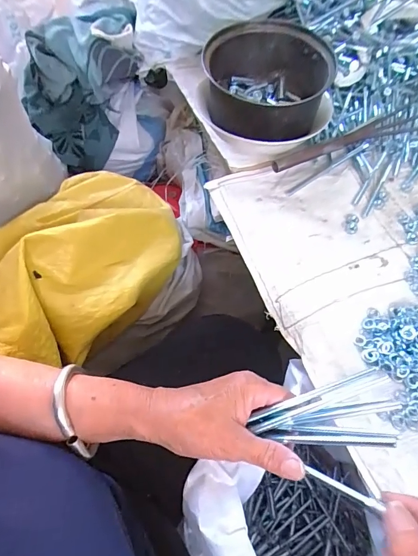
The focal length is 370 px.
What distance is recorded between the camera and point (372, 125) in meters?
0.556

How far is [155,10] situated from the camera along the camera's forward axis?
63.5cm

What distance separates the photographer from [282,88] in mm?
565

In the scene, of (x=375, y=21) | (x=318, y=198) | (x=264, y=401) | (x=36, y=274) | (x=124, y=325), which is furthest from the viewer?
(x=375, y=21)

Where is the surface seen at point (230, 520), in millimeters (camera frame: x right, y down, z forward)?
(23, 260, 389)

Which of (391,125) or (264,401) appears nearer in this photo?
(264,401)

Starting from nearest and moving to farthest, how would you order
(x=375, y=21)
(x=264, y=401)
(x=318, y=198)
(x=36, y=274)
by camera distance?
(x=264, y=401) → (x=36, y=274) → (x=318, y=198) → (x=375, y=21)

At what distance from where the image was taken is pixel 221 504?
395 mm

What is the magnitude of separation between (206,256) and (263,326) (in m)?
0.185

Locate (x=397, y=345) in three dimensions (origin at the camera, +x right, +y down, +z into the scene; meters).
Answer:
(0.196, 0.071, 0.381)

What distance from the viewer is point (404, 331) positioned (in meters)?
0.385

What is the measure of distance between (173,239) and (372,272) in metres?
0.293

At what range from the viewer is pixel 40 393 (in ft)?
0.968

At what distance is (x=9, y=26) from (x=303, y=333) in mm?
946

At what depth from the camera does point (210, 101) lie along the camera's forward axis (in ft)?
1.761

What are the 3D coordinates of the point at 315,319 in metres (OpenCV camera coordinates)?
(0.118, 0.046, 0.408)

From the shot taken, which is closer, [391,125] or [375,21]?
[391,125]

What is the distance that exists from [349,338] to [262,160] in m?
0.293

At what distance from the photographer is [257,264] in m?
0.445

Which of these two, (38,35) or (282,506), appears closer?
(282,506)

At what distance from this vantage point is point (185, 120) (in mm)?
777

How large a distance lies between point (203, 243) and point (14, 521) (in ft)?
1.815

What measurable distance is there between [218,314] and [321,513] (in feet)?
1.311
